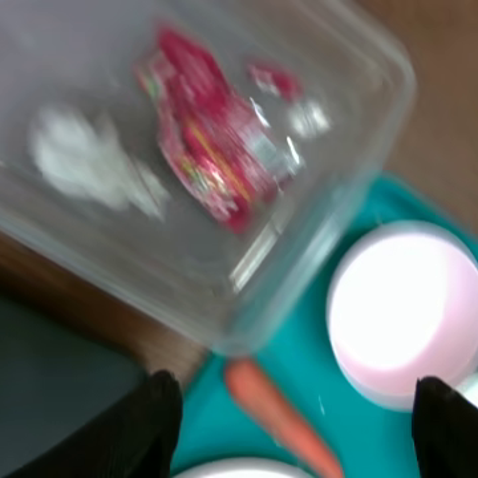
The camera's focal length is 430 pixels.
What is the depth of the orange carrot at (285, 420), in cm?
28.3
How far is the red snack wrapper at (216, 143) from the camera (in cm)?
28.5
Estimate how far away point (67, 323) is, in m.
0.292
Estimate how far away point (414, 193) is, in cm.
34.8
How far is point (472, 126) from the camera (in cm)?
35.9
